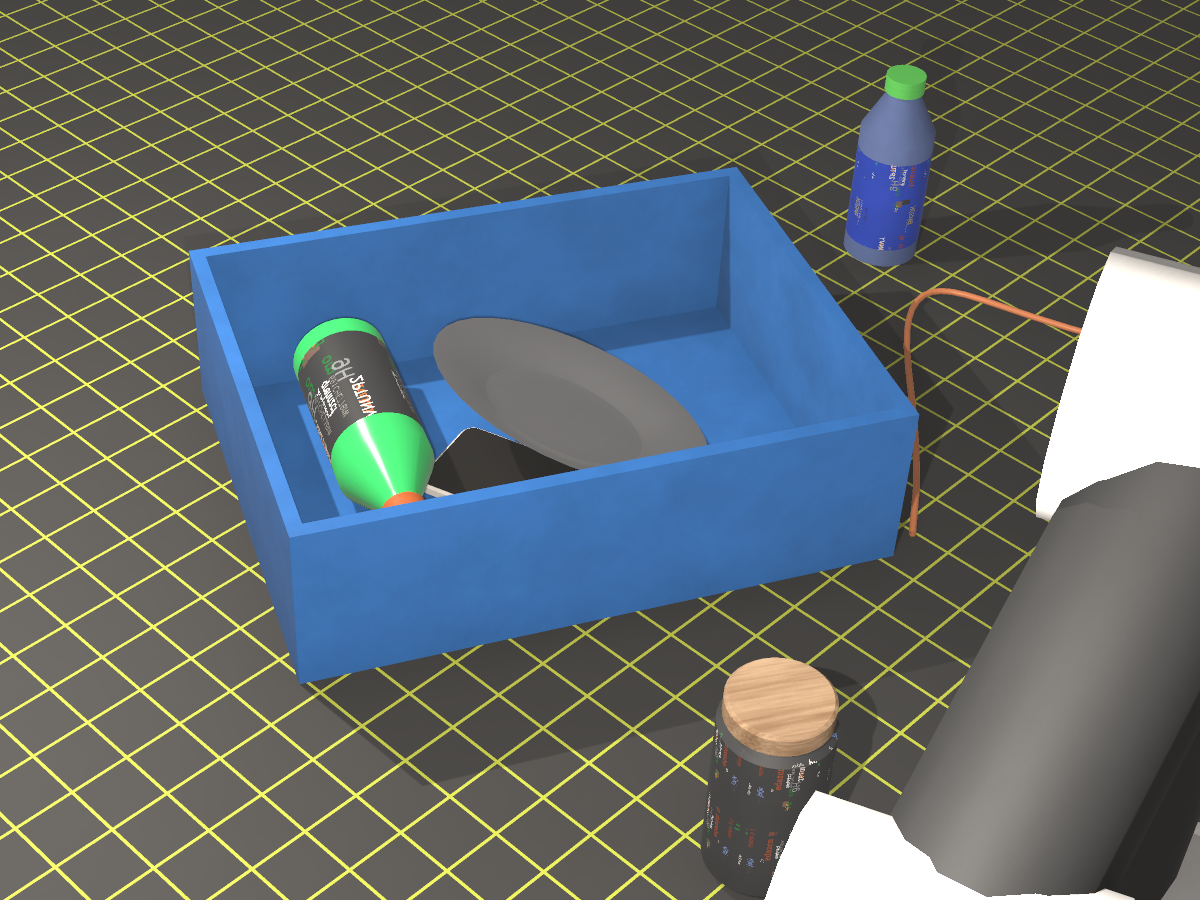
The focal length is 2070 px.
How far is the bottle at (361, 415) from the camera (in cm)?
136.6
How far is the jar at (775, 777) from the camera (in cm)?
110.3
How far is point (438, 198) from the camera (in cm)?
167.5
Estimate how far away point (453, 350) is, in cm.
140.5
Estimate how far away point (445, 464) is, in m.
1.402
